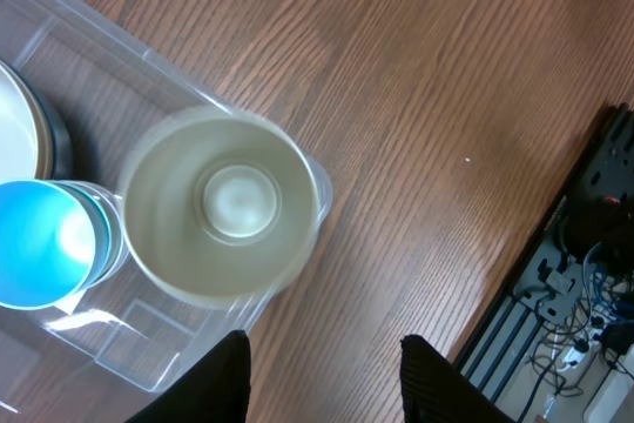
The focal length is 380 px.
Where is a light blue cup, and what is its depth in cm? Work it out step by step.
Pixel: (33, 234)
Edges: (24, 181), (39, 308)
Apparent span = √((39 - 24)² + (308 - 181)²) = 128 px
Actual span ≈ 7.8 cm
Depth = focal length × actual span / apparent span = 380 × 7.8 / 128 = 23.2 cm
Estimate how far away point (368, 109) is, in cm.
39.7
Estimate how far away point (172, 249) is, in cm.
20.3
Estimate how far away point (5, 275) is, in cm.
23.3
